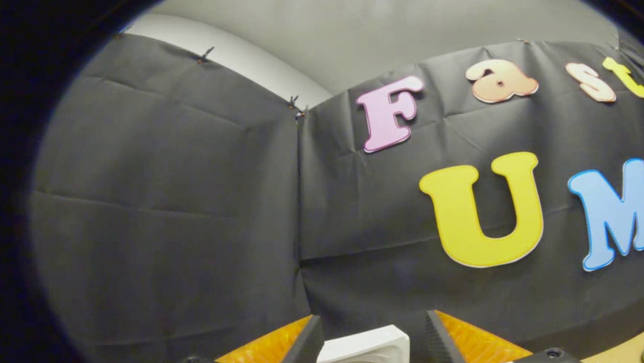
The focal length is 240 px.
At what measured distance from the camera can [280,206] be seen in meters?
0.925

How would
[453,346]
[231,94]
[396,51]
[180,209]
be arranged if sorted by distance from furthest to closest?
[396,51]
[231,94]
[180,209]
[453,346]

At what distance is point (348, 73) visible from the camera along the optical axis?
9.609ft

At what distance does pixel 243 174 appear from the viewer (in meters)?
0.856

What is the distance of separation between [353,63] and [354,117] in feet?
7.565

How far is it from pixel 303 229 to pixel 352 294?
36.6 cm

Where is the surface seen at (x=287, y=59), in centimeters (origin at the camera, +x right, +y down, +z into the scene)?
(-56.6, -190.4, 275.0)

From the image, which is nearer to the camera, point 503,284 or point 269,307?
point 503,284

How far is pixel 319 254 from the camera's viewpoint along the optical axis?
81.6 cm

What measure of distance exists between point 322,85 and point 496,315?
3577mm

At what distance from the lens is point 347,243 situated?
2.468 ft

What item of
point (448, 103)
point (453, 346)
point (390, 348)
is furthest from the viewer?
point (448, 103)

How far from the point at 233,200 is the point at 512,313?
957 mm

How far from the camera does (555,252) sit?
0.324 meters

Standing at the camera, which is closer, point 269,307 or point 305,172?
point 269,307

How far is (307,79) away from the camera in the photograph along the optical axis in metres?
3.079

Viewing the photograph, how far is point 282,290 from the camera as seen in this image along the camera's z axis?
0.736 metres

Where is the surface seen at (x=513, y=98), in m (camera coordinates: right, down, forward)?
(0.593, -0.352, 0.516)

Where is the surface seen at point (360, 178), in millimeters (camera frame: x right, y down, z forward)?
(139, -13, 829)

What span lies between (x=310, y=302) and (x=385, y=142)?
2.440 ft

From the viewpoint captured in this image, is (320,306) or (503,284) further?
(320,306)

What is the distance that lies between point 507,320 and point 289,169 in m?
1.063

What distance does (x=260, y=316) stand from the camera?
0.618 metres
